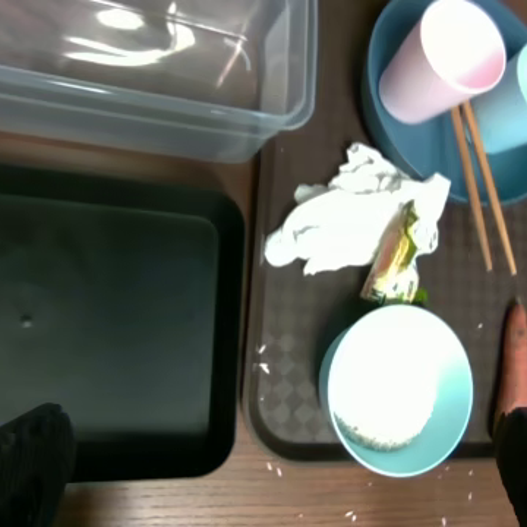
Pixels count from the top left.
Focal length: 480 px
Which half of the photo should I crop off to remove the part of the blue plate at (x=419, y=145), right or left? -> right
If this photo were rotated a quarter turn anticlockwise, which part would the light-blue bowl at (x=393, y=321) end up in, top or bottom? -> top
